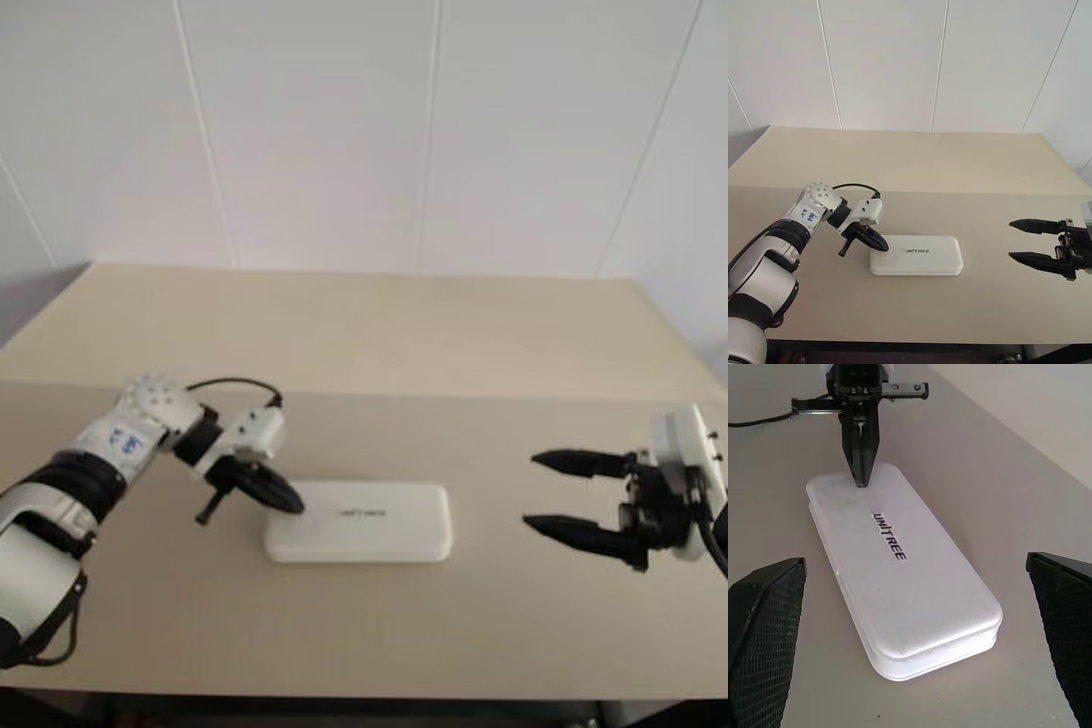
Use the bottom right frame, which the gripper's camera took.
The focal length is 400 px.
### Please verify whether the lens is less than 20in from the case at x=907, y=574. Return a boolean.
True

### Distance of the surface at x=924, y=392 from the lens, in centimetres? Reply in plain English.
The estimated depth of the surface at x=924, y=392 from the camera is 33.9cm.

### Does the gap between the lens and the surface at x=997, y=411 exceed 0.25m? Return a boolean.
True

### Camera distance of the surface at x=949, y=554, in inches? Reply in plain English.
The surface at x=949, y=554 appears at a camera distance of 11.4in.

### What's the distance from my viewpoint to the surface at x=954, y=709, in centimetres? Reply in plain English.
The camera sees the surface at x=954, y=709 at a depth of 22.9cm.

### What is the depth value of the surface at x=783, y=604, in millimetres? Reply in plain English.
The surface at x=783, y=604 is at a depth of 82mm.

